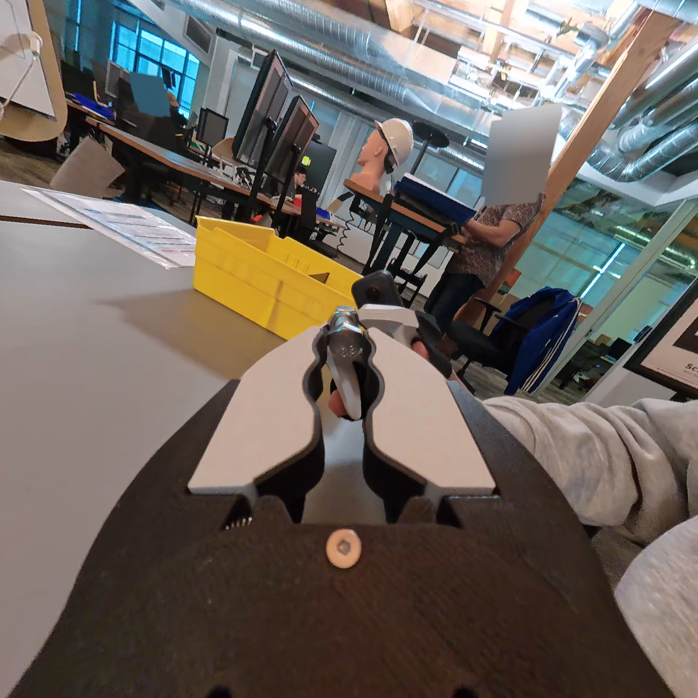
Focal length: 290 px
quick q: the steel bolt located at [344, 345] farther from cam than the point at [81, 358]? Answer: No.
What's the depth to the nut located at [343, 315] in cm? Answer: Roughly 15.2 centimeters.
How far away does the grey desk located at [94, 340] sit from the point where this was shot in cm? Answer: Roughly 26.4 centimeters.
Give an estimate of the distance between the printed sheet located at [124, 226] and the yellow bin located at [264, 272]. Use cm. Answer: Roughly 35.9 centimeters.
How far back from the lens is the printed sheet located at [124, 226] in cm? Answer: Roughly 54.0 centimeters.
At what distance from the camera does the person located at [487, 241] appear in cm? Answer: Roughly 181.2 centimeters.
